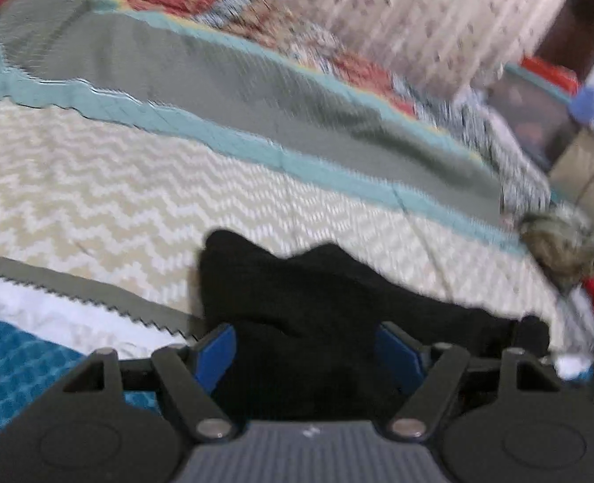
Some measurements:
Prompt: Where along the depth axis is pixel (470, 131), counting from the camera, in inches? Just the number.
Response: 42.3

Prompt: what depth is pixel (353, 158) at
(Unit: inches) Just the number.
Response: 23.3

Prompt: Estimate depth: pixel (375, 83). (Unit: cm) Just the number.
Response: 96.3

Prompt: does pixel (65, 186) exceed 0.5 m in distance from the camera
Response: no

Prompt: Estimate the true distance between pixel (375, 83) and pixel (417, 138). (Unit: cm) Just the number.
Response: 38.3

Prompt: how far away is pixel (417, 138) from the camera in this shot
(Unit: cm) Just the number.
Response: 69.9

